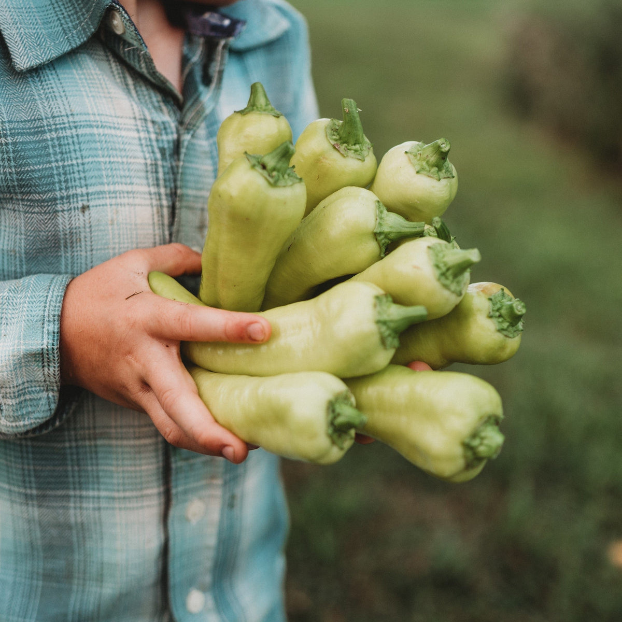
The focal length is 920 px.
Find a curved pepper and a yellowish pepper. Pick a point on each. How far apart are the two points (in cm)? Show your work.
Curved pepper: at (317, 335), depth ~ 47.4 cm
Yellowish pepper: at (285, 412), depth ~ 45.4 cm
Difference in the image plane ~ 4.1 cm
Depth difference = 47.4 - 45.4 = 2.0 cm
Total distance = sqrt(difference in the image plane**2 + depth difference**2) = sqrt(4.1**2 + 2.0**2) = 4.6 cm
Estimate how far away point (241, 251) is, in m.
0.48
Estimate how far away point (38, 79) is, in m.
0.55
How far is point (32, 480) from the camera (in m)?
0.61
